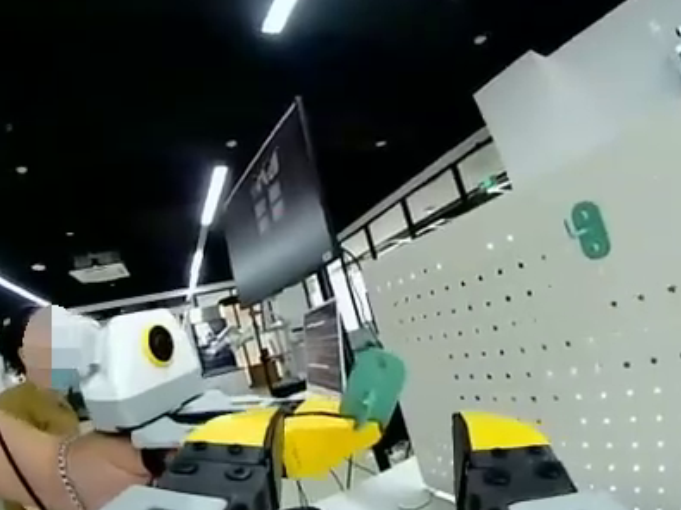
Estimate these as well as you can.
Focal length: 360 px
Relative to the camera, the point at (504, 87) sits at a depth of 9 ft.
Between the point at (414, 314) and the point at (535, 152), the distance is 9 ft.
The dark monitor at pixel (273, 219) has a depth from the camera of 3 ft.
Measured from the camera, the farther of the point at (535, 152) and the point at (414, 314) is the point at (535, 152).
